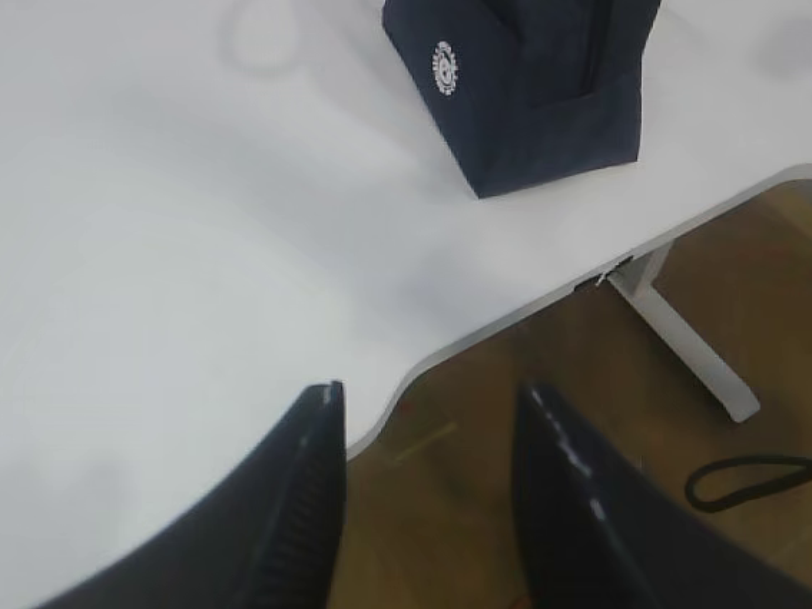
lateral and vertical TCP move to the white logo: Right: 1 centimetre, up: 2 centimetres
the white logo forward distance from tips along the gripper's axis: 42 centimetres
fingertip plane to the bag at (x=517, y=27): 32 centimetres
wrist-cam gripper alignment to the bag: Right: 5 centimetres, up: 5 centimetres
